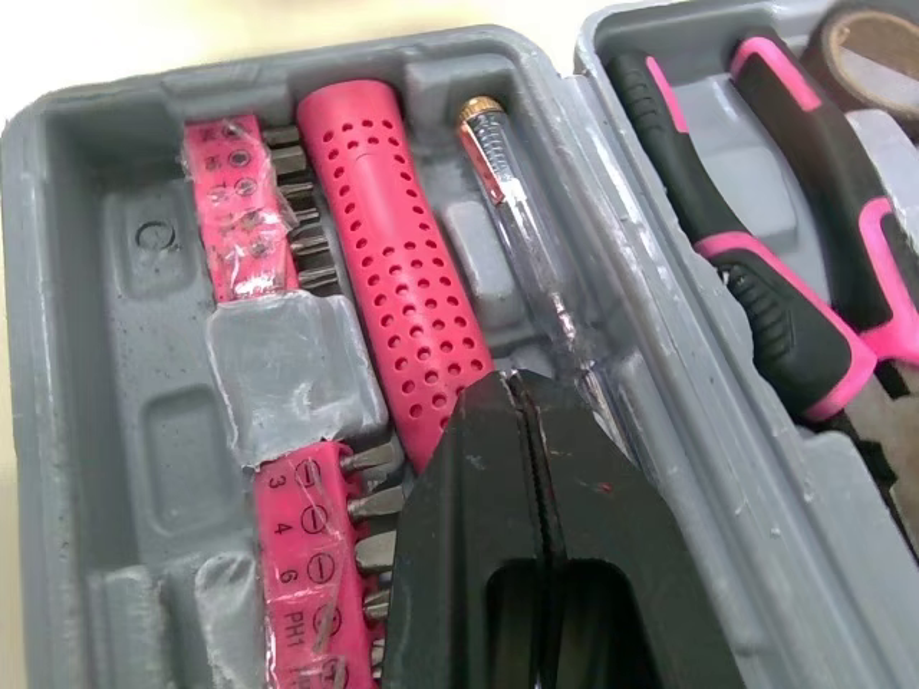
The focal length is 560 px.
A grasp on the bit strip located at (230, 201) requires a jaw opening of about 17 mm.
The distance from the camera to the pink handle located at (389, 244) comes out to 112 mm.
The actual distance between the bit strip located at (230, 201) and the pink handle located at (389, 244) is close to 35 mm.
